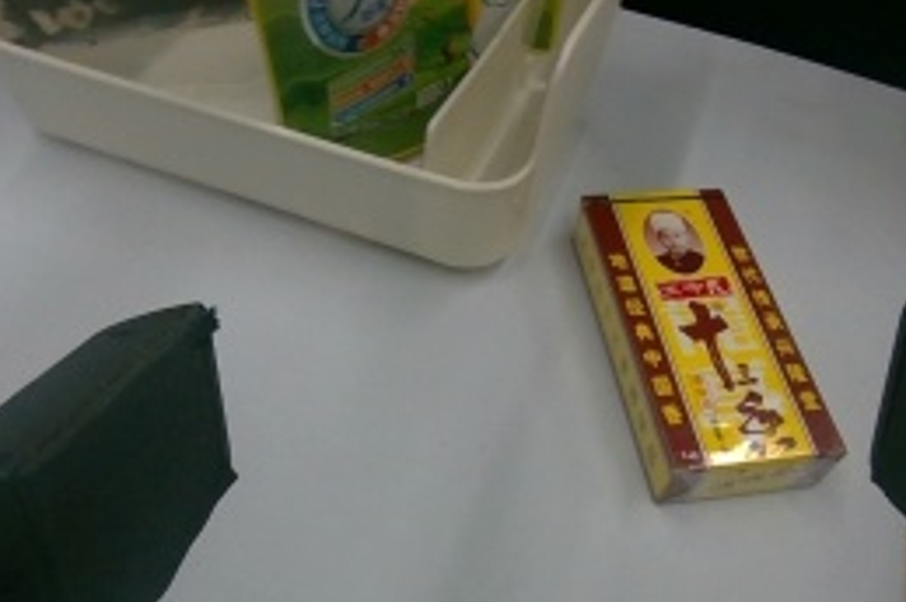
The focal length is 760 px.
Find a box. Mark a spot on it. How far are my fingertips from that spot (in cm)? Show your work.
Where the fingertips would meet: at (537, 345), depth: about 10.8 cm
Box: at (729, 404), depth: about 24.3 cm
Ahead = object depth - fingertip depth = 24.3 - 10.8 = 13.5 cm
Right of the fingertips: about 6.8 cm
Down from the fingertips: about 1.3 cm
Distance = sqrt(ahead^2 + right^2 + down^2) = sqrt(13.5^2 + 6.8^2 + 1.3^2) = 15.2 cm
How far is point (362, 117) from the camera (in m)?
0.278
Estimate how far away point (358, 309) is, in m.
0.281
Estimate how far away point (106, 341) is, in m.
0.083
